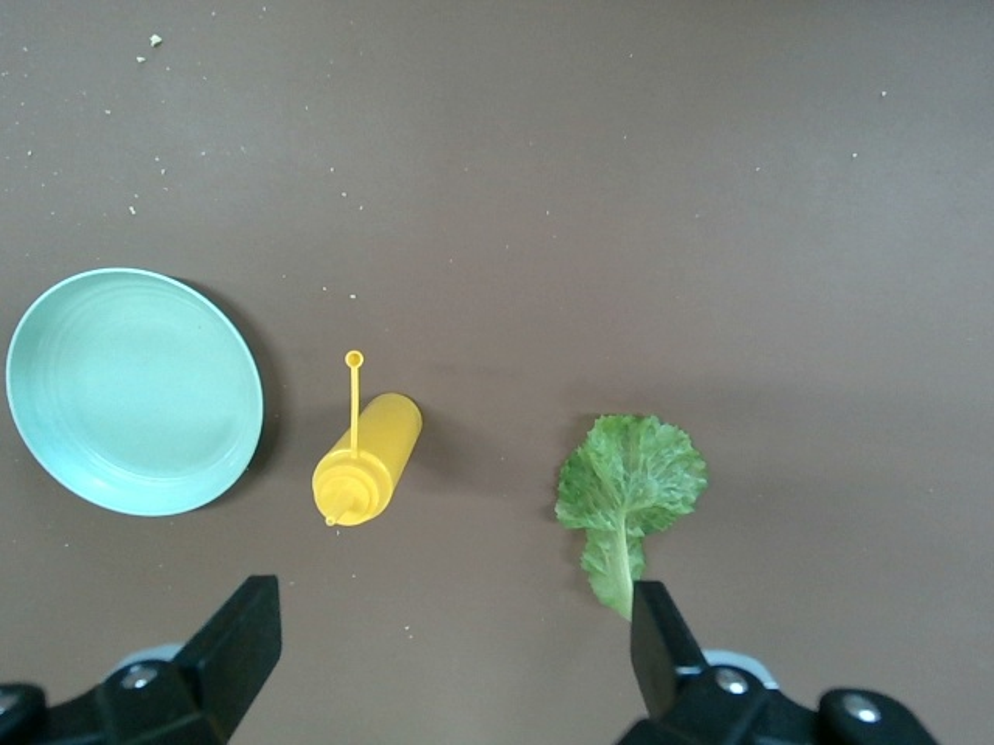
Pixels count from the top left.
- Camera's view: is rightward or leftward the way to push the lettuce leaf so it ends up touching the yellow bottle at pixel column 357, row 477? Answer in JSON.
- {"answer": "leftward"}
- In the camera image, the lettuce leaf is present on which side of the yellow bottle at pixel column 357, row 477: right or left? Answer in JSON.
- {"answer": "right"}
